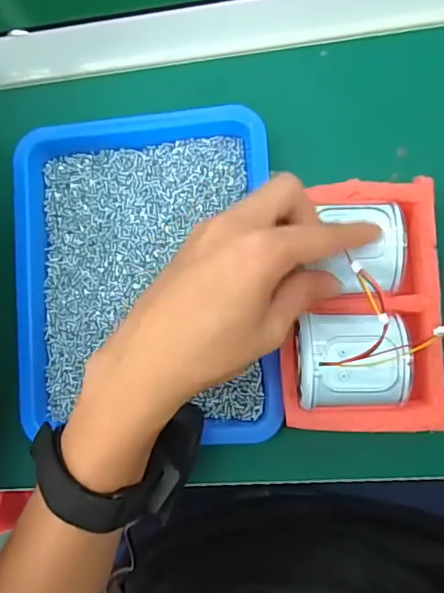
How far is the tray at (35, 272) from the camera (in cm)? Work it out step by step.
Endpoints: (203, 107), (203, 444)
Actual size ≈ 22.7 cm
Size in the image = 444 − 107 = 337 px
Focal length ≈ 530 px
Distance = focal length × actual size / size in the image = 530 × 22.7 / 337 = 35.7 cm
